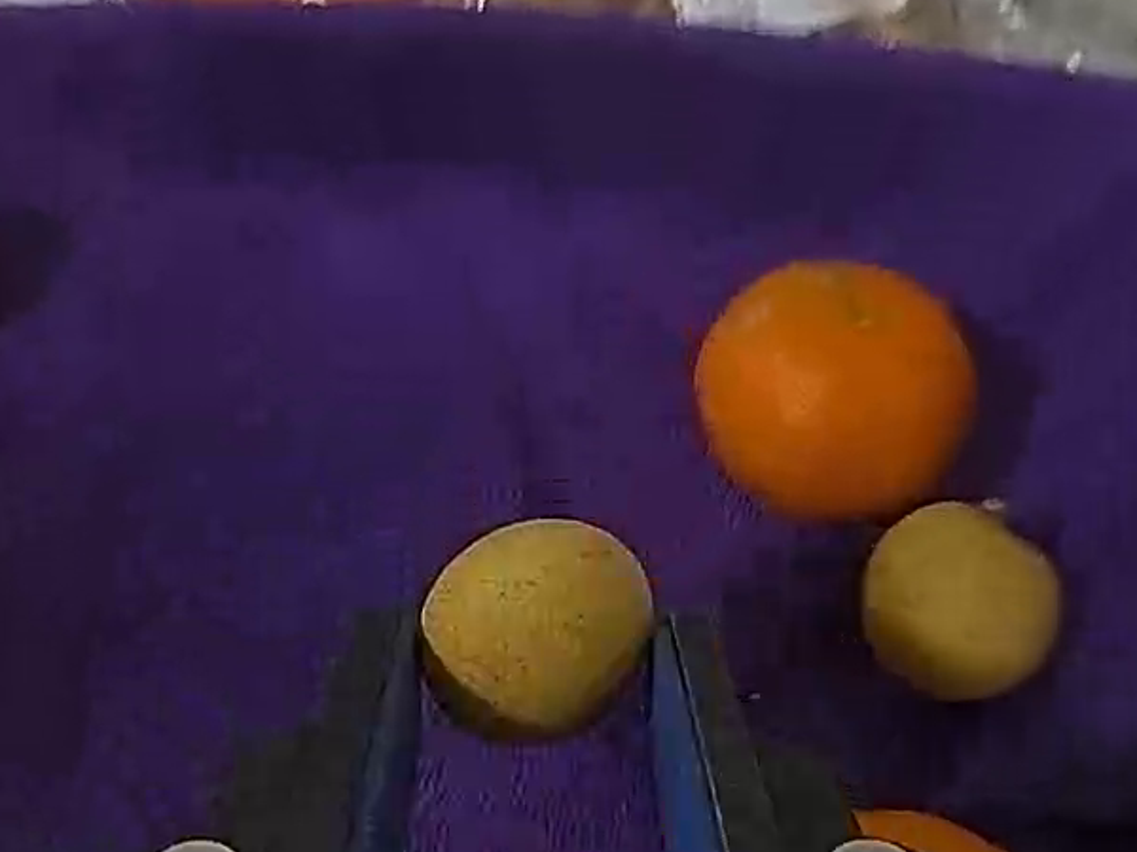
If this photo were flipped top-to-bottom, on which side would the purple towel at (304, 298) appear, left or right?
left
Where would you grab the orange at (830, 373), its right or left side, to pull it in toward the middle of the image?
left
